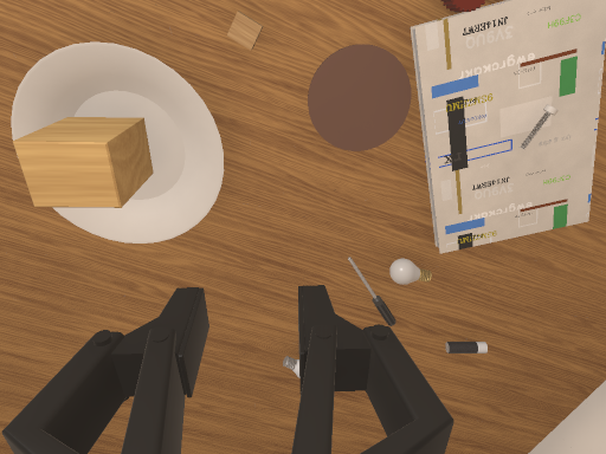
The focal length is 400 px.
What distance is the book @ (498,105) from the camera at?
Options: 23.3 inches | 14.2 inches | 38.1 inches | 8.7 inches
14.2 inches

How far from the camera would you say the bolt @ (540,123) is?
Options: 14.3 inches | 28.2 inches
14.3 inches

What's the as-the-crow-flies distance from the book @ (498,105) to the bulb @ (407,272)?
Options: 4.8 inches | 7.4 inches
7.4 inches

